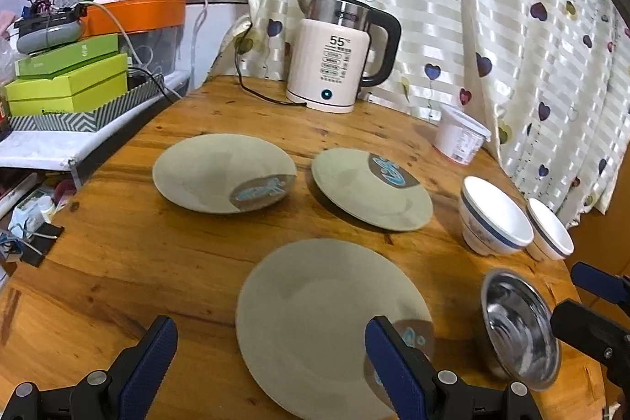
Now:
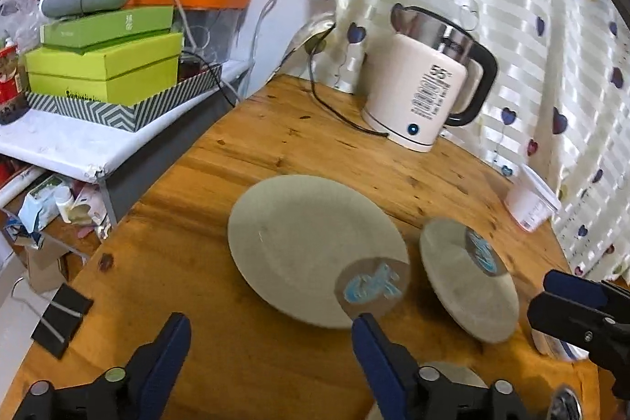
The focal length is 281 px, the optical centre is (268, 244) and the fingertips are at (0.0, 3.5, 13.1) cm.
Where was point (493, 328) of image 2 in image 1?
[403, 223]
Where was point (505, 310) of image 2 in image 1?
[417, 210]
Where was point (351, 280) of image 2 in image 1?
[244, 190]
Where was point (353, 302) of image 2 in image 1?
[242, 200]
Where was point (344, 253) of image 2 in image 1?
[241, 175]
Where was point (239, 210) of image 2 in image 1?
[161, 160]
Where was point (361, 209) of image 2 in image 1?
[258, 147]
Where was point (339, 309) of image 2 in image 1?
[230, 204]
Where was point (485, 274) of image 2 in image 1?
[392, 186]
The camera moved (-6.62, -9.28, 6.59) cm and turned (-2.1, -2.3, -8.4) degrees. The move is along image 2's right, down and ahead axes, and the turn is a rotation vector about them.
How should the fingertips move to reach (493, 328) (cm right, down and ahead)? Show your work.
Match in image 1: (403, 223)
Lens distortion: too large to triangulate
Estimated depth ≈ 19.6 cm
Right of the camera ≈ 21.6 cm
Down from the camera ≈ 8.0 cm
Offset = (right, down, depth) − fingertips = (21.6, 8.0, 19.6) − (0.0, 3.5, 13.1) = (21.6, 4.5, 6.5) cm
Between the fingers? no
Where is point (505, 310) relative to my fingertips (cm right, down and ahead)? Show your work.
Match in image 1: (417, 210)
Lens distortion: too large to triangulate
Estimated depth ≈ 21.3 cm
Right of the camera ≈ 25.2 cm
Down from the camera ≈ 7.0 cm
Offset = (right, down, depth) − fingertips = (25.2, 7.0, 21.3) − (0.0, 3.5, 13.1) = (25.2, 3.5, 8.2) cm
Between the fingers? no
